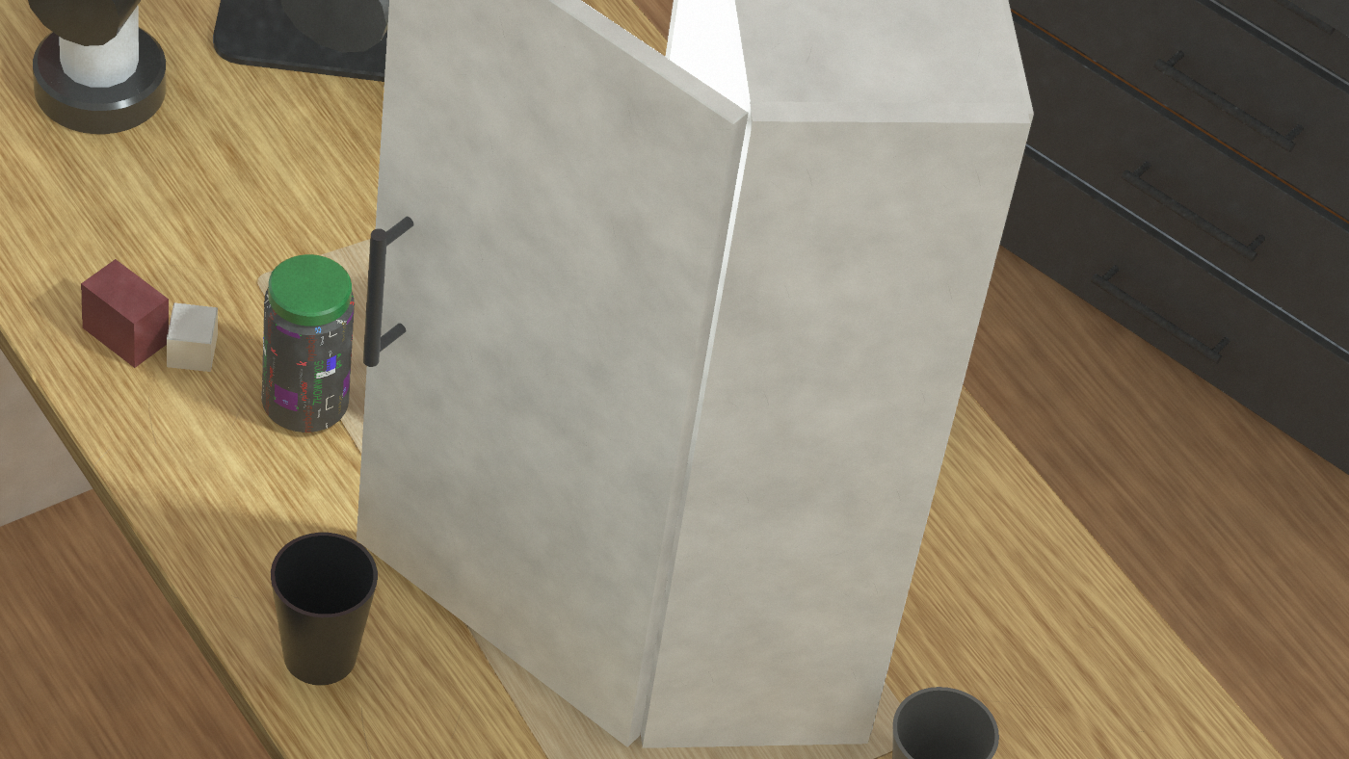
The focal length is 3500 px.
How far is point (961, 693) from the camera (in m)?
2.482
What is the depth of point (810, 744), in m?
2.528
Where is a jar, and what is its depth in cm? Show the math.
Position in the image: (307, 343)
Edge pixels: (263, 341), (350, 344)
Apparent span = √((350 − 263)² + (344 − 341)²) = 87 px
True span ≈ 6.5 cm
Distance from the camera = focal length × true span / apparent span = 3500 × 6.5 / 87 = 261.5 cm
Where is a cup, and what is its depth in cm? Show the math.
Position in the image: (322, 604)
Edge pixels: (324, 533), (324, 684)
Apparent span = 684 − 533 = 151 px
True span ≈ 11.1 cm
Distance from the camera = focal length × true span / apparent span = 3500 × 11.1 / 151 = 257.3 cm
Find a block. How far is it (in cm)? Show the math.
Position in the image: (192, 337)
Edge pixels: (188, 369), (195, 305)
Apparent span = √((195 − 188)² + (369 − 305)²) = 64 px
True span ≈ 5.0 cm
Distance from the camera = focal length × true span / apparent span = 3500 × 5.0 / 64 = 273.4 cm
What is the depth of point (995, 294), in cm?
391.5
